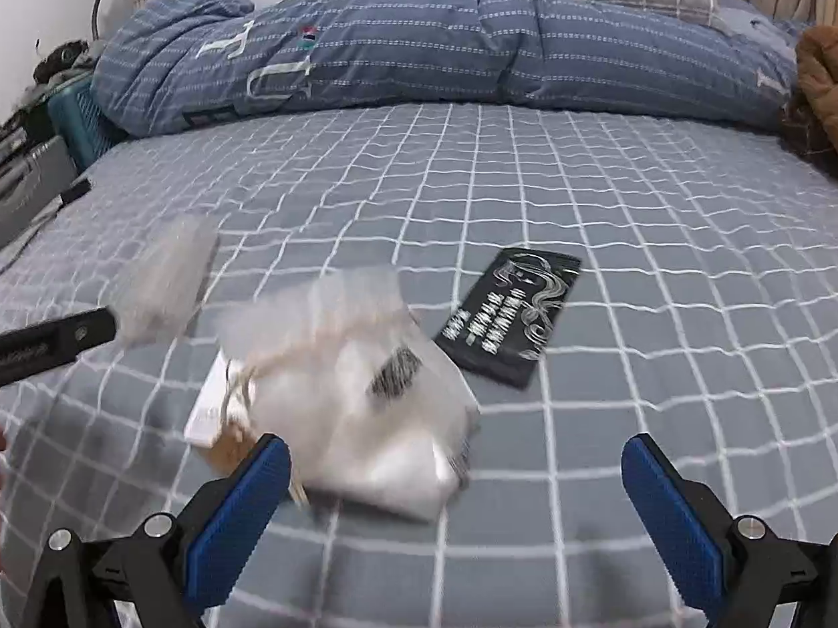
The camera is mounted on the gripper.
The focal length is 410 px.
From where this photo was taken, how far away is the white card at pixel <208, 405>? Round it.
17 cm, roughly.
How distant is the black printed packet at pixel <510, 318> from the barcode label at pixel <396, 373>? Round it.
Just about 10 cm.
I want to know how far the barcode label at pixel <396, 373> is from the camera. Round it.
Roughly 16 cm.
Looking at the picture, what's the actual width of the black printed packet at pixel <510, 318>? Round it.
6 cm wide.
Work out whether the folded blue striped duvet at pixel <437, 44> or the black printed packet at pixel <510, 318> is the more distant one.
The folded blue striped duvet lies farther out.
